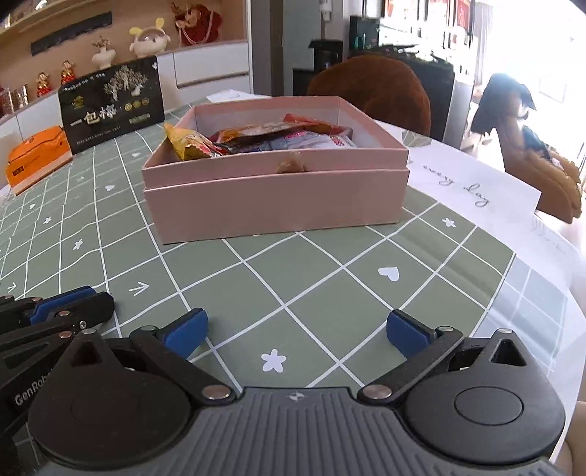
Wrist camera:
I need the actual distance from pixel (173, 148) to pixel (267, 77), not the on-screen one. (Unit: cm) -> 354.7 cm or so.
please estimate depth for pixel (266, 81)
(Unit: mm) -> Its depth is about 3076 mm.
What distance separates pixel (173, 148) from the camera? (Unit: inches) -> The depth is 8.5 in.
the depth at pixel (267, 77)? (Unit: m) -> I'd estimate 3.032 m.
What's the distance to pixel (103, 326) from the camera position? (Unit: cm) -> Estimated at 14.4 cm.
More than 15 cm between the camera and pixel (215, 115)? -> yes
